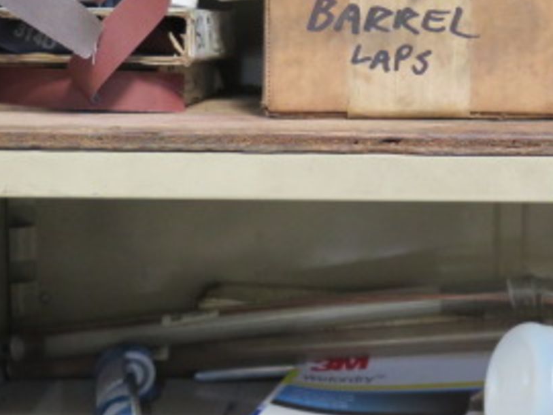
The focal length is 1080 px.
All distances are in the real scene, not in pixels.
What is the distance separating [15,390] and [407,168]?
59cm

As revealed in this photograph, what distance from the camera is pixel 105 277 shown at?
120cm

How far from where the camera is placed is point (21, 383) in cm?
116

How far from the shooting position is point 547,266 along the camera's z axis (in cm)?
113

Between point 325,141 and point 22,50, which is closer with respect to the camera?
point 325,141

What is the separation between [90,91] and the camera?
0.81m

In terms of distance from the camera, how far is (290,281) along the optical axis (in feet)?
3.83

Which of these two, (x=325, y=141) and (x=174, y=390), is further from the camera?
(x=174, y=390)

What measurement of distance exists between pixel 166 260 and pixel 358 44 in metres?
0.48

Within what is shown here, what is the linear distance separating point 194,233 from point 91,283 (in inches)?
5.0

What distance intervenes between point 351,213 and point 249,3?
0.80 feet

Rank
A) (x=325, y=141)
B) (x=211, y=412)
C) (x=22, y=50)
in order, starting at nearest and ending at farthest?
(x=325, y=141) → (x=22, y=50) → (x=211, y=412)

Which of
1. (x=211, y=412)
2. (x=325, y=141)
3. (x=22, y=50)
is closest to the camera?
(x=325, y=141)

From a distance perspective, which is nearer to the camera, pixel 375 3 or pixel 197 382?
pixel 375 3

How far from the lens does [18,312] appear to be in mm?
1209

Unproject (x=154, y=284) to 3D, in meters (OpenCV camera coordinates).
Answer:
(-0.13, 0.08, 1.19)

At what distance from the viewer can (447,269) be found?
1141mm

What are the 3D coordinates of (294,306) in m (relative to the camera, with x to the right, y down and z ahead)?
(0.02, 0.10, 1.11)

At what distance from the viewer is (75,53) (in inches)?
31.2

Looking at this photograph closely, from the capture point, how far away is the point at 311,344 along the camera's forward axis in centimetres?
111

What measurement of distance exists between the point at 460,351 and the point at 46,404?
0.40 meters

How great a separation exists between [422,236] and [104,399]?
359mm

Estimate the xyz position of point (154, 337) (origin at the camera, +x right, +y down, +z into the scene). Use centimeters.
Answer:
(-12, 13, 114)
